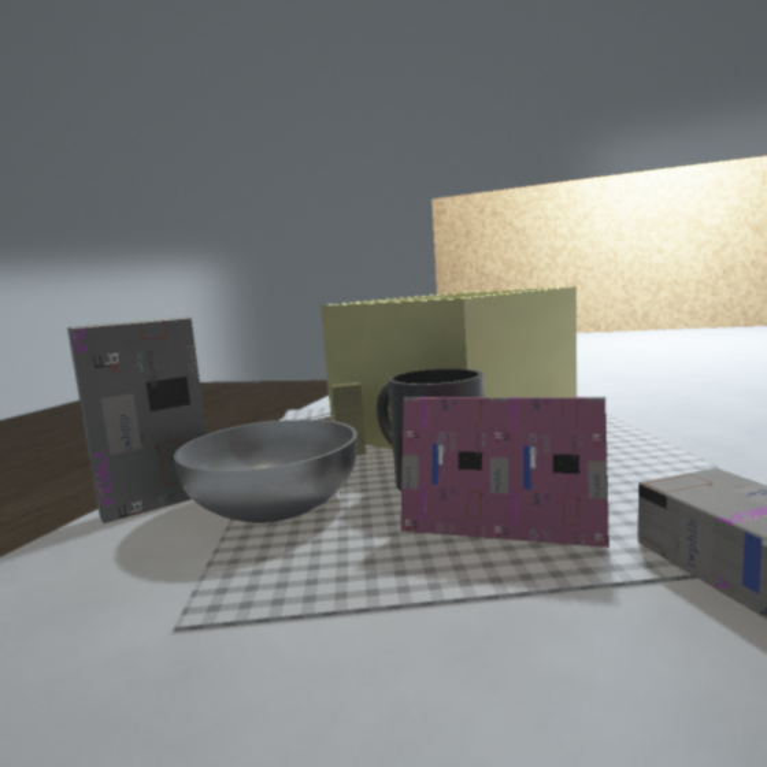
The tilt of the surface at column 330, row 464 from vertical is 4 deg.
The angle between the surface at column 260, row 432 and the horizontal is 86 deg.
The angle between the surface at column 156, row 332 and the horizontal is 90 deg.
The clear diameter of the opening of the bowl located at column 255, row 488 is 11.6 centimeters.
